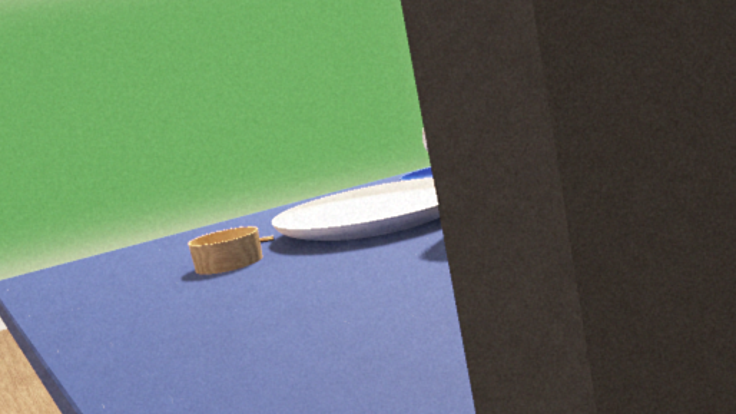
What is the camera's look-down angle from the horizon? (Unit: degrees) 9
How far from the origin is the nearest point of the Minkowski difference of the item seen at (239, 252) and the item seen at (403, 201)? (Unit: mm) 23
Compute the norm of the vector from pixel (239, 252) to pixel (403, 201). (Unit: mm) 229
